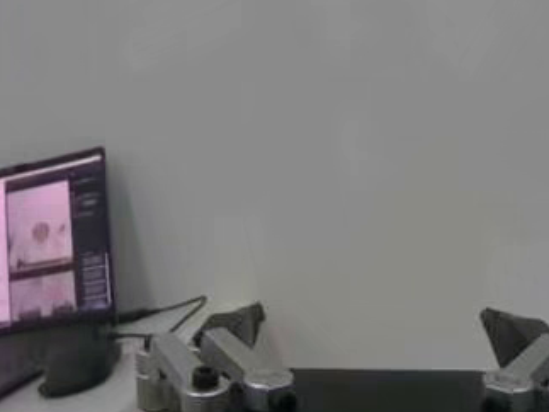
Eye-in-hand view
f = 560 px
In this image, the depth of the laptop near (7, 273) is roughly 0.894 meters.
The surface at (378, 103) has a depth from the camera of 0.718 meters.
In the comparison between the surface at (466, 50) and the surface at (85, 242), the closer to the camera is the surface at (466, 50).
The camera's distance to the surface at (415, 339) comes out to 0.733 meters.
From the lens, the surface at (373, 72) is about 0.715 meters away.
